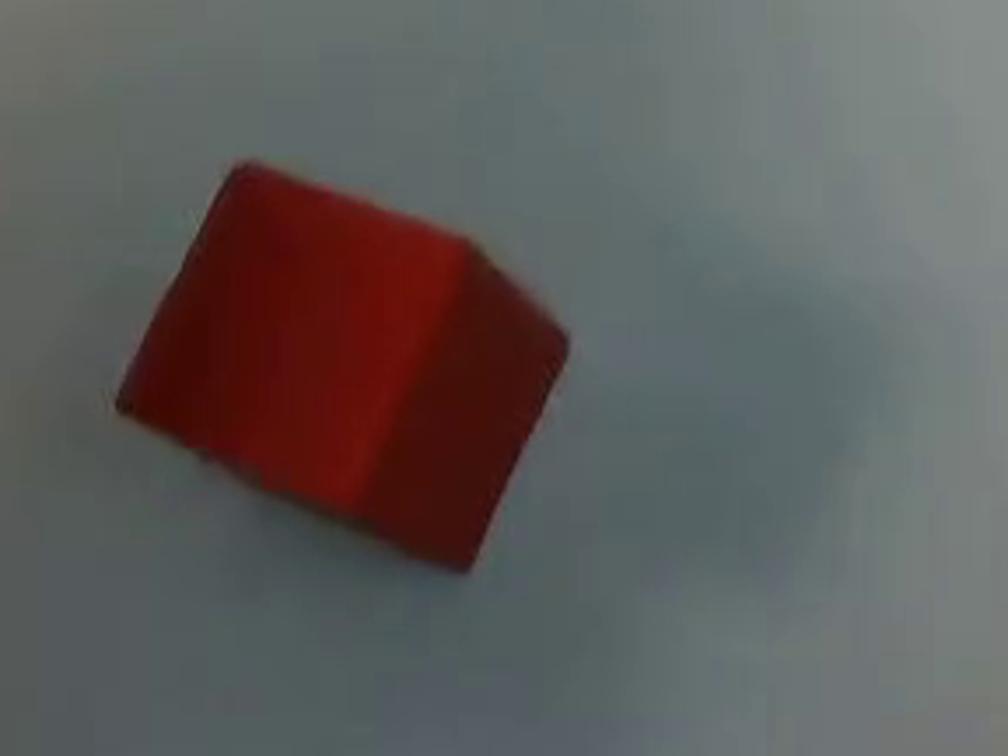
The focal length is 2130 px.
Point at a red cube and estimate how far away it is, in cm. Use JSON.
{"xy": [337, 348], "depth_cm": 34.0}
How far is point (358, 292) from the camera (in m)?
0.341
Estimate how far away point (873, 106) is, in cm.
37.6
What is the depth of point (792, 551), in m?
0.358
